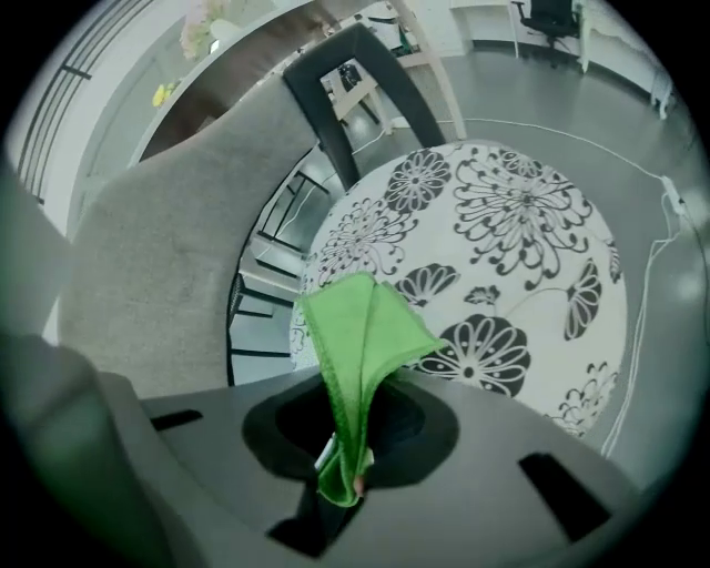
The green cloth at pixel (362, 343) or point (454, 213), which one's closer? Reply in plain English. The green cloth at pixel (362, 343), it seems.
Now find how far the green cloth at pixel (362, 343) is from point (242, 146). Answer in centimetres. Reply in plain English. Around 26.5 cm.
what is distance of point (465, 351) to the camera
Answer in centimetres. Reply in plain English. Point (465, 351) sits about 12.3 cm away.
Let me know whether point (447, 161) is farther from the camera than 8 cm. yes
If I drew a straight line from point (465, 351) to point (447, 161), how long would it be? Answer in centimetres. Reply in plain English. About 20.4 cm.
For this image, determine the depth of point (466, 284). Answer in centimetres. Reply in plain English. 13.3 cm.
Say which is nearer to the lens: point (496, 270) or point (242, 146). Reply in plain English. It's point (496, 270).
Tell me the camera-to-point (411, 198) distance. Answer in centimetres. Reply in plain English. Roughly 18.0 cm.
